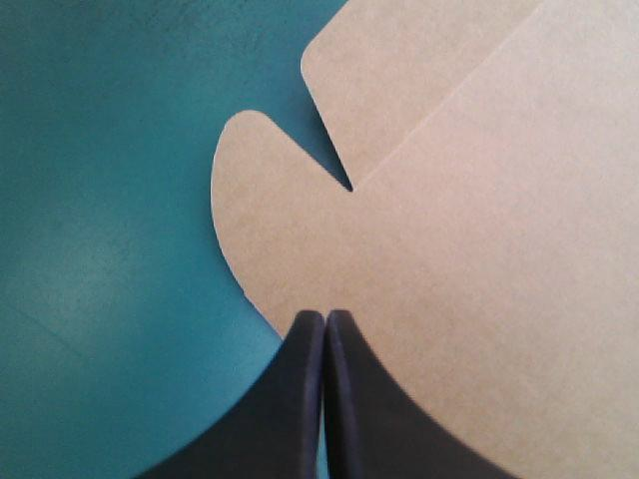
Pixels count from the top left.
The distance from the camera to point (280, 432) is 2.8 inches.
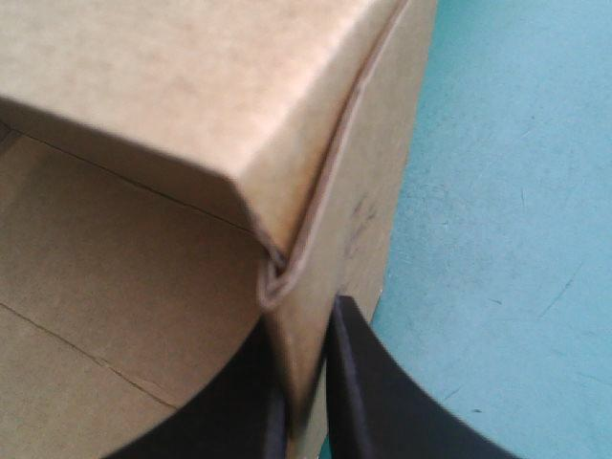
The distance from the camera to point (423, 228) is 10.6 inches.
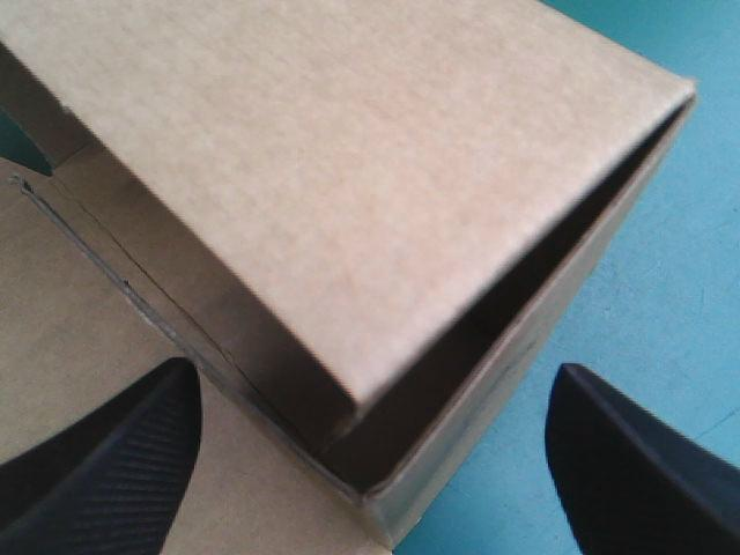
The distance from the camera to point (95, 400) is 11.1 inches.
